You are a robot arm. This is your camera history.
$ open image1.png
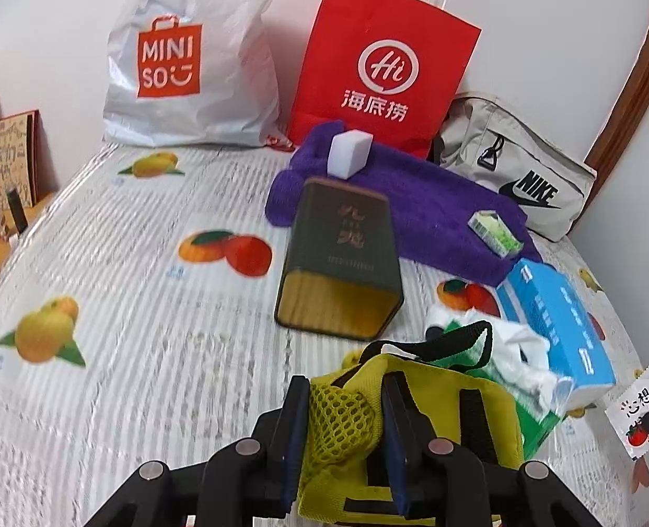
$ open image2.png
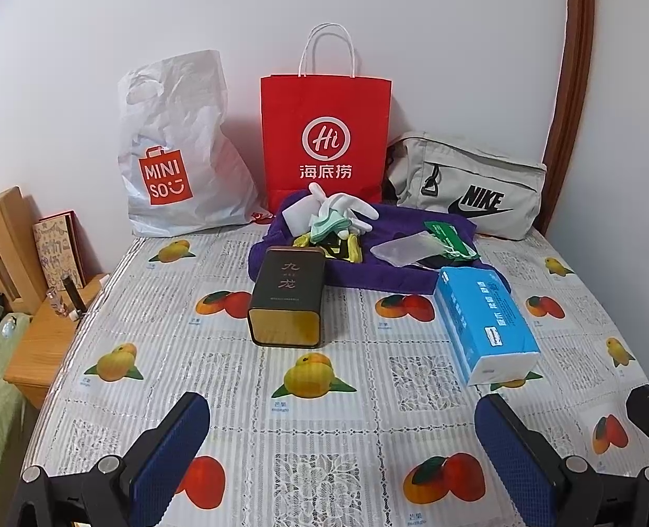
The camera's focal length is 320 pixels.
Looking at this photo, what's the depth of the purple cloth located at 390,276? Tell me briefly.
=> Maybe 44.1 centimetres.
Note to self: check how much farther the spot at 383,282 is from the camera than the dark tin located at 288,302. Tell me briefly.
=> Looks like 10.8 centimetres.
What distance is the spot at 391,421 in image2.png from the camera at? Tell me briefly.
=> Approximately 28.8 centimetres.
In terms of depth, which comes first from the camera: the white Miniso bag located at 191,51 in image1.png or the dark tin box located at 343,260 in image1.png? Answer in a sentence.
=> The dark tin box is nearer.
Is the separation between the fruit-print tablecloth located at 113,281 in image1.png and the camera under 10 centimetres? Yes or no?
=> no
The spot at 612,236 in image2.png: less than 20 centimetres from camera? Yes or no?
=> no
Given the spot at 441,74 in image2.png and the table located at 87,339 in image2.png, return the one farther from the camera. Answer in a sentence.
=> It's the spot at 441,74 in image2.png.
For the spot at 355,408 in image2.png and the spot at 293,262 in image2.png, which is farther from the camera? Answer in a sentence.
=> The spot at 293,262 in image2.png is farther.
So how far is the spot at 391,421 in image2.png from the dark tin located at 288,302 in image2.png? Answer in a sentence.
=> It comes to 16.4 centimetres.
